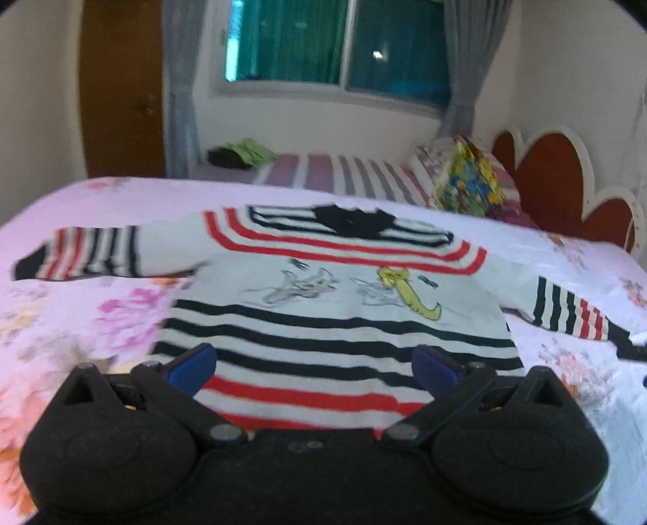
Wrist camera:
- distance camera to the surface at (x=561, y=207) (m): 1.12
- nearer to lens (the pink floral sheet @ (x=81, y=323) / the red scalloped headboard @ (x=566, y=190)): pink floral sheet
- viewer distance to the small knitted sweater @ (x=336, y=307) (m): 0.36
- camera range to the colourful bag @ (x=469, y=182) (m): 1.31
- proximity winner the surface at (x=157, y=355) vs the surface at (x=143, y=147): surface at (x=157, y=355)
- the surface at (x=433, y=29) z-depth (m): 1.40
